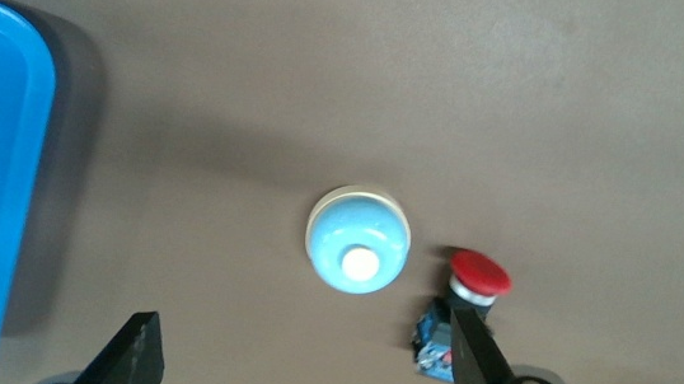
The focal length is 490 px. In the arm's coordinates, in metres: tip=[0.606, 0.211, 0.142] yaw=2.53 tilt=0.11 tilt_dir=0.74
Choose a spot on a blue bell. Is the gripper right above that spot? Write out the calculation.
Blue bell: at (360, 240)
Spot straight below the gripper: (323, 184)
Offset right in the image: about 0.021 m
Offset up in the image: about -0.021 m
Image right, in the arm's axes = (cos(yaw), sin(yaw)) = (cos(2.53), sin(2.53)) = (-0.819, 0.574)
Image up, in the arm's axes = (-sin(yaw), cos(yaw)) = (-0.574, -0.819)
Move = offset right * image right + offset up * image up = 0.021 * (-0.819, 0.574) + (-0.021) * (-0.574, -0.819) = (-0.005, 0.029) m
New position = tip + move = (0.606, 0.211) + (-0.005, 0.029) = (0.601, 0.240) m
Distance to move = sqrt((-0.005)^2 + 0.029^2) = 0.029 m
Lined up (within 0.02 m)? 0.029 >= 0.02, so no
